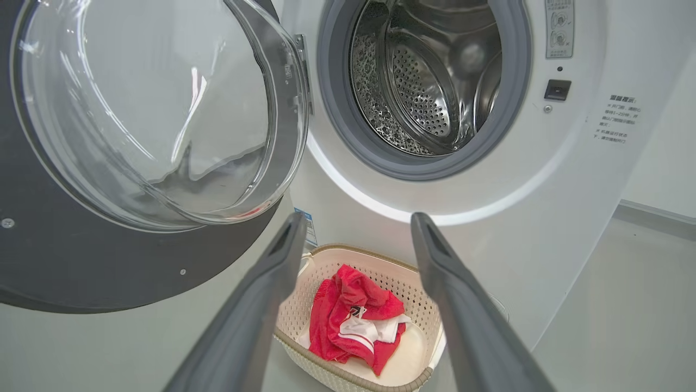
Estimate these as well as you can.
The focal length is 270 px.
Query: What's nearer the camera in this picture, the white washing machine at (544, 179) or the cream basket at (380, 263)?
Result: The white washing machine
Query: What's nearer the camera in this picture, the spot at pixel (410, 140) or the spot at pixel (366, 170)?
Result: The spot at pixel (366, 170)
Query: What's nearer the camera in this picture, the spot at pixel (97, 333) or the spot at pixel (491, 162)?
Result: The spot at pixel (491, 162)
Query: What's nearer the camera in this picture, the spot at pixel (436, 179) or the spot at pixel (396, 259)?
Result: The spot at pixel (436, 179)
Query: Please report the distance between the lens and the spot at pixel (70, 343). [cm] Write numbers in words.
Result: Fifty-five centimetres
Query: Roughly how far is the cream basket at (380, 263) from the white washing machine at (544, 179) in the actual scene? [cm] Write numbers in words.
Result: Thirty-one centimetres
